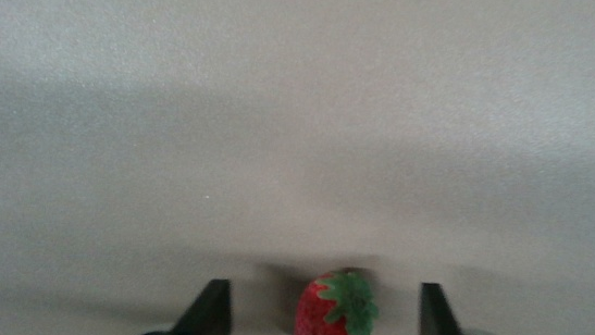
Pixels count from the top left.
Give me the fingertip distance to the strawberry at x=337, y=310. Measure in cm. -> 0.8cm
